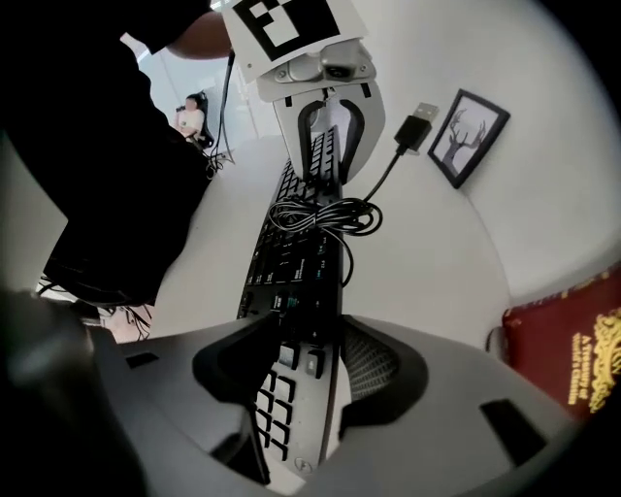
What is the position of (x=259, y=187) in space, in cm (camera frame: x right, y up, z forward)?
(-9.8, 11.0, 26.2)

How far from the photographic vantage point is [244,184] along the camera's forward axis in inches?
10.79

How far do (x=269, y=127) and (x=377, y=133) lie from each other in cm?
256.2

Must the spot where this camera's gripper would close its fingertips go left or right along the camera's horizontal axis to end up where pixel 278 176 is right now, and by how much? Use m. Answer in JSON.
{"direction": "left", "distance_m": 0.057}

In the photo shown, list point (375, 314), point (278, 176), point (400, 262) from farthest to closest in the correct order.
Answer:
point (278, 176)
point (400, 262)
point (375, 314)

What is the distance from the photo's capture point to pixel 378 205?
0.216m

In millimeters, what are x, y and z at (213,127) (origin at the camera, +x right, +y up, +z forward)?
(-1378, 1677, 1525)

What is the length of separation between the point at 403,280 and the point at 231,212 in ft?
0.926

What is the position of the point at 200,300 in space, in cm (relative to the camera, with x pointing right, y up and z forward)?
(-14.8, -7.4, 16.3)

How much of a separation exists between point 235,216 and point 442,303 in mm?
326

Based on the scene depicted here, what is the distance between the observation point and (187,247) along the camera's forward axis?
0.690 ft

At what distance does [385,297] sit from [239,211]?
25.5cm

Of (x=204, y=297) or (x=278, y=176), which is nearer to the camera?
(x=204, y=297)

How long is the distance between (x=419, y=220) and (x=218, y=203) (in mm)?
359

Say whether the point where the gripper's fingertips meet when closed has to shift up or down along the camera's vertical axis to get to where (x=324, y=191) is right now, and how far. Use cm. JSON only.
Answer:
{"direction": "up", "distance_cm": 10.8}

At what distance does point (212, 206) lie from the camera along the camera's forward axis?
0.833ft

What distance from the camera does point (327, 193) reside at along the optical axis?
0.467 ft

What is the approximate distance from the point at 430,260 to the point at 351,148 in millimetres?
172

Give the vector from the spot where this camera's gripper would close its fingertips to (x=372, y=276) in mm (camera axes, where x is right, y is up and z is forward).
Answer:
(79, 16, 56)

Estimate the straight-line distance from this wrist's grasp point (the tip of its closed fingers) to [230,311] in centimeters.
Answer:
10.5

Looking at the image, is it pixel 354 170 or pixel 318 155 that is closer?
pixel 354 170

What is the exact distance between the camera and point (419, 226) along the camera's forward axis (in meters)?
0.192

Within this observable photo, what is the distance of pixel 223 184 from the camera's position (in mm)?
285

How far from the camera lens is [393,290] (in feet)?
0.497

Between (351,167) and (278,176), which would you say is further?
(278,176)

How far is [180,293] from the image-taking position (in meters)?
0.169

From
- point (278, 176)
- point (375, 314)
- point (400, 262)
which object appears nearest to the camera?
point (375, 314)
